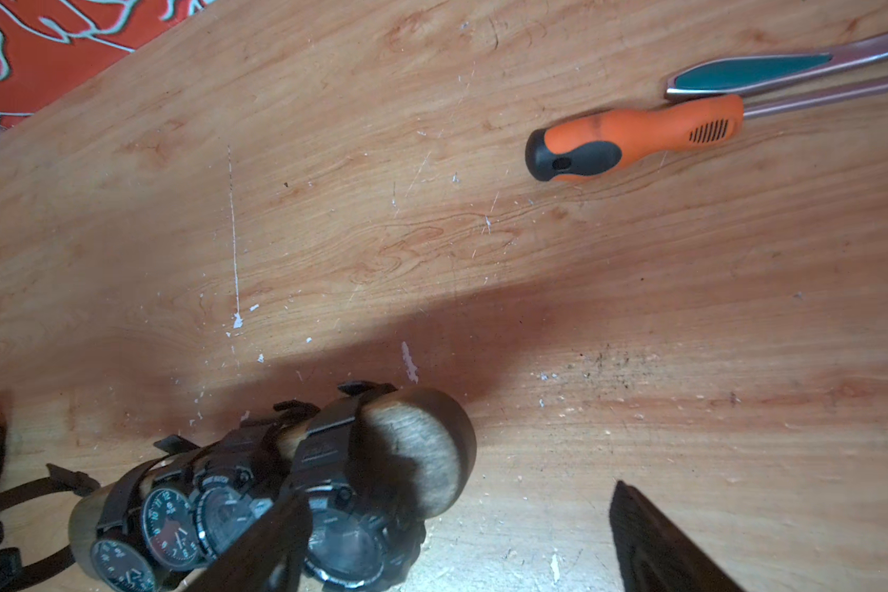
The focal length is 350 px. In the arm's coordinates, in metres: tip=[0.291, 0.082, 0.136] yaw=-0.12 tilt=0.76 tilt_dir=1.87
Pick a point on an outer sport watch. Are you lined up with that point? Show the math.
Outer sport watch: pixel (369, 533)
Where the gripper would land, going straight down: (539, 443)
Error right in the picture ≈ -0.046 m
Error up in the picture ≈ -0.020 m
Picture right, in the arm's axes = (cos(yaw), sin(yaw)) = (cos(-0.12), sin(-0.12)) = (0.993, -0.120)
Picture up, in the arm's axes = (-sin(yaw), cos(yaw)) = (0.120, 0.993)
Move = error right * picture right + error up * picture up = -0.046 * (0.993, -0.120) + (-0.020) * (0.120, 0.993) = (-0.048, -0.014) m
New position = tip + move = (0.291, 0.082) + (-0.048, -0.014) = (0.243, 0.068) m
Distance to move = sqrt((-0.048)^2 + (-0.014)^2) = 0.050 m
Lined up (within 0.02 m)? 0.050 >= 0.02, so no
